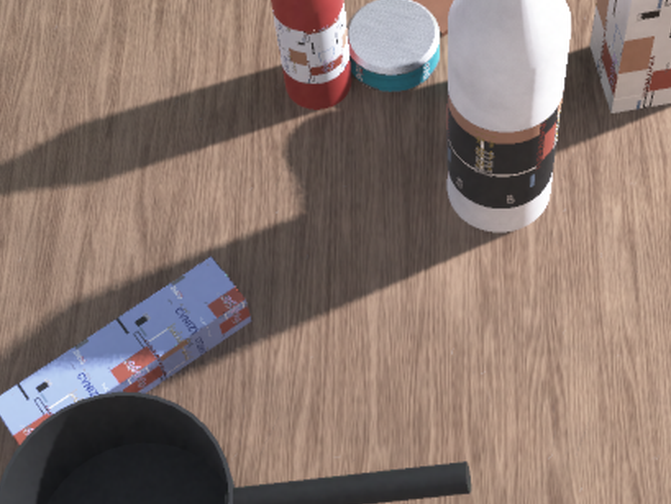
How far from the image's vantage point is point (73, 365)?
3.662ft

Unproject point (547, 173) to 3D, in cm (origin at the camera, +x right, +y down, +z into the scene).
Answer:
(17.1, -6.4, 114.4)

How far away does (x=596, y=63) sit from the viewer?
126.4cm

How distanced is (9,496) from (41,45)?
1.541 ft

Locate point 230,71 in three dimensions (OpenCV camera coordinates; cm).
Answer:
(-9.6, -16.4, 129.1)

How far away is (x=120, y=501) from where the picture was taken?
3.613ft

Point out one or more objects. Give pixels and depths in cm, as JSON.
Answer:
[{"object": "can", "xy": [392, 45], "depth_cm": 125.0}, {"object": "box", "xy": [132, 348], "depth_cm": 111.9}]

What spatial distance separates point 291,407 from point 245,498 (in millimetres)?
145

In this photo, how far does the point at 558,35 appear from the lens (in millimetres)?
990

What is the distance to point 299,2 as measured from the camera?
113.7cm

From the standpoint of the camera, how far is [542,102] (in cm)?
103.5

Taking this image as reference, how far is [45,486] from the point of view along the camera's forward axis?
1.090 m

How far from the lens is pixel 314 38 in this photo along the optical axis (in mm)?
1173
